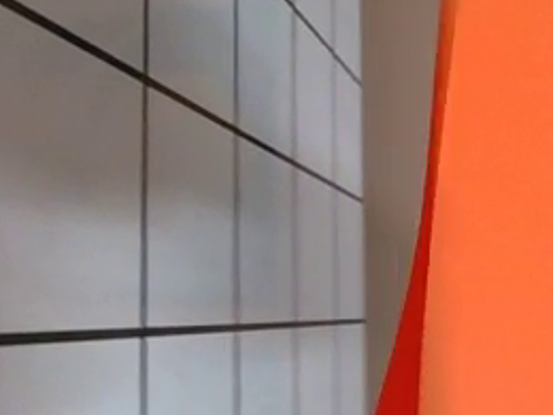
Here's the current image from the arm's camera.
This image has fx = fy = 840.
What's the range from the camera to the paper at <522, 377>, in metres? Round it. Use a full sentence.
From where the picture was taken, the paper at <522, 377> is about 0.15 metres away.
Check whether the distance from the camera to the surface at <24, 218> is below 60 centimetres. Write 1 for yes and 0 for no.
1
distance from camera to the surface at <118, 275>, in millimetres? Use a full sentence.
Seen from the camera, the surface at <118, 275> lies at a depth of 312 millimetres.
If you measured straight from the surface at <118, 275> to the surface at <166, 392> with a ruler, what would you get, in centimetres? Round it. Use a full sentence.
Measured point to point, the surface at <118, 275> and the surface at <166, 392> are 6 centimetres apart.
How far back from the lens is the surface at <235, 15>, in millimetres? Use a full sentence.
In camera coordinates, the surface at <235, 15> has a depth of 444 millimetres.
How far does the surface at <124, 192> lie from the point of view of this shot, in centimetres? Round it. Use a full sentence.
The camera sees the surface at <124, 192> at a depth of 32 centimetres.
